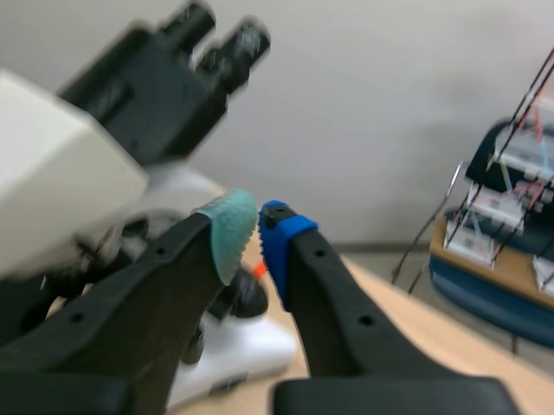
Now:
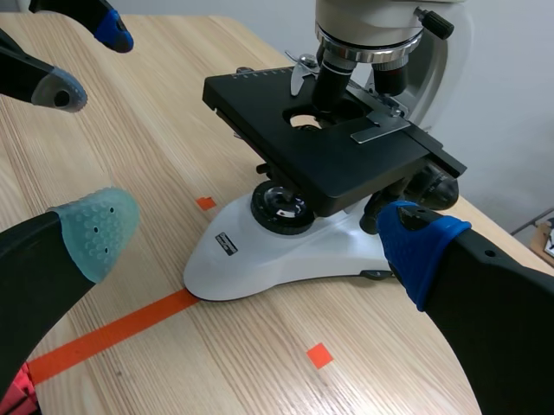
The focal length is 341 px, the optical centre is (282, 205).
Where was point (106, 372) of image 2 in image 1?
out of view
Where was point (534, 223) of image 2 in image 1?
[434, 218]
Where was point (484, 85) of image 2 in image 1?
[352, 110]
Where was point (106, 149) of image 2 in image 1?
out of view
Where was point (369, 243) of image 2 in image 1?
[199, 368]
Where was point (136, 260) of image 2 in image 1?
out of view
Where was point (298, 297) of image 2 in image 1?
out of view
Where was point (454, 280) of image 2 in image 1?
on the gripper
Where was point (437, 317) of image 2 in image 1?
on the gripper
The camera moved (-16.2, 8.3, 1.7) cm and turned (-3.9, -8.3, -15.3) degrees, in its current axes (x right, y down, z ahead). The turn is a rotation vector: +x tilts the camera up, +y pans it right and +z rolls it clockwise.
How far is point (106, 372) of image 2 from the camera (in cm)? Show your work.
Match in image 1: out of view, so can't triangulate
Depth by eye ≈ 26.1 cm
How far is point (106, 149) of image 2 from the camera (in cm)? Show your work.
Match in image 1: out of view, so can't triangulate
Depth by eye ≈ 42.8 cm
